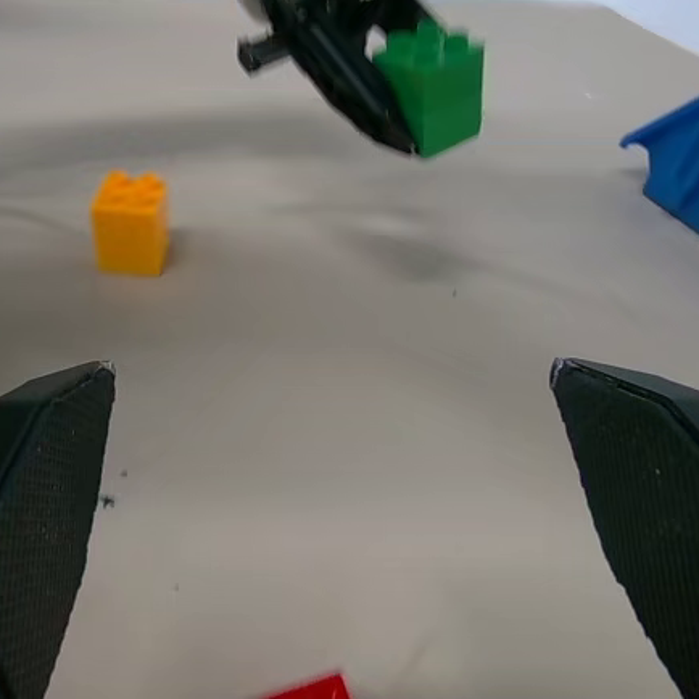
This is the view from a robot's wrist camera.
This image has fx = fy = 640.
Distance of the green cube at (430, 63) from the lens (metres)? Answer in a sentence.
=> The camera sees the green cube at (430, 63) at a depth of 0.263 metres.
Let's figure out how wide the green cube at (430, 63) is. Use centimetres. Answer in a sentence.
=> The physical width of the green cube at (430, 63) comes out to 4.0 centimetres.
